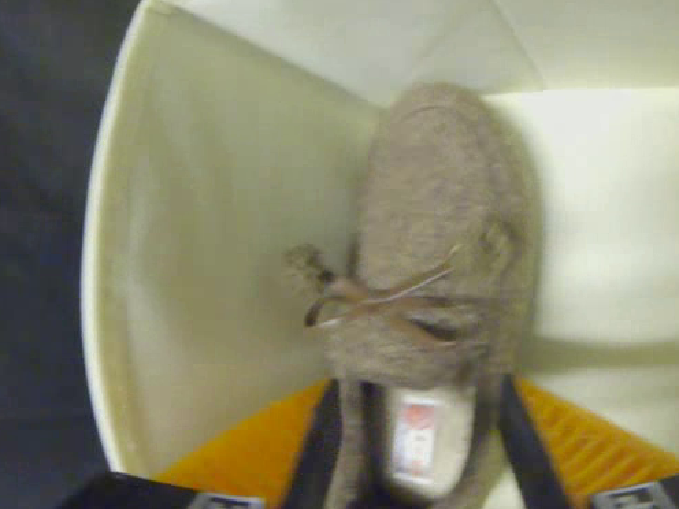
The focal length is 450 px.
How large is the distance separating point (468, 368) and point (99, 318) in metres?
0.12

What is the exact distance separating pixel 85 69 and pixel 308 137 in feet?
1.72

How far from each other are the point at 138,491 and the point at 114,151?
0.11 m

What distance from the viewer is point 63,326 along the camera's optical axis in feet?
1.73

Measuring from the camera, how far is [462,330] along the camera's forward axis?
152 millimetres

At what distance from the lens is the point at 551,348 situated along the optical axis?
18.9cm

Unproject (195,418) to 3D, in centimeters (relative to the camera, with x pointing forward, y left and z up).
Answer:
(15.4, 5.7, -7.1)

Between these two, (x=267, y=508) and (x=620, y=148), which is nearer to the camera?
(x=267, y=508)

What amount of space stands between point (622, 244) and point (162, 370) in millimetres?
195

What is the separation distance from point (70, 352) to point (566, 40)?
0.66 m

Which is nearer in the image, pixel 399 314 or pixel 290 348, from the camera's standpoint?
pixel 399 314

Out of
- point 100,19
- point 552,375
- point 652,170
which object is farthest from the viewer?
point 100,19

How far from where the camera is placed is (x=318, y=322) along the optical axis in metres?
0.19

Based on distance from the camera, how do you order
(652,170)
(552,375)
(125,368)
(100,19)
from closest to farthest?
1. (125,368)
2. (652,170)
3. (552,375)
4. (100,19)

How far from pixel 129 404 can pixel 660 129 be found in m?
0.25

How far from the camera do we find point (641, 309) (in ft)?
0.54

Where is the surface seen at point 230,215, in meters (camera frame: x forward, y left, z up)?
(0.165, 0.041, 0.016)

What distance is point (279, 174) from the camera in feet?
0.60

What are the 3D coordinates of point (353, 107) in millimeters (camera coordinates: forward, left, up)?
(214, -5, 84)

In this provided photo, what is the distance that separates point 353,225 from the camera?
0.22 metres

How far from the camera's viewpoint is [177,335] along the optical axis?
150 mm

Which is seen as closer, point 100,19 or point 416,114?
point 416,114

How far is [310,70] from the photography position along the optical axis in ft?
0.61
